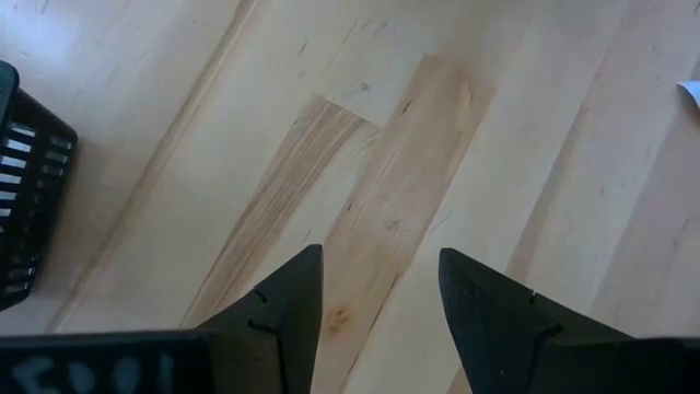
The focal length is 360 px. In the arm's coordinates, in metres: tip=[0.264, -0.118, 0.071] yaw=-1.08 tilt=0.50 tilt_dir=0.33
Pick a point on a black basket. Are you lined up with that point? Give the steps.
Black basket: pixel (37, 138)
Going straight down, the gripper lands at: (361, 258)
Gap right in the picture ≈ -0.143 m
Gap up in the picture ≈ 0.053 m
Picture right, in the arm's axes = (cos(yaw), sin(yaw)) = (cos(-1.08), sin(-1.08)) = (0.471, -0.882)
Picture up, in the arm's axes = (-sin(yaw), cos(yaw)) = (0.882, 0.471)
Move = gap right * picture right + gap up * picture up = -0.143 * (0.471, -0.882) + 0.053 * (0.882, 0.471) = (-0.021, 0.151) m
New position = tip + move = (0.264, -0.118) + (-0.021, 0.151) = (0.243, 0.033) m
Distance to move = sqrt((-0.021)^2 + 0.151^2) = 0.152 m
Lined up (within 0.02 m)? 0.152 >= 0.02, so no
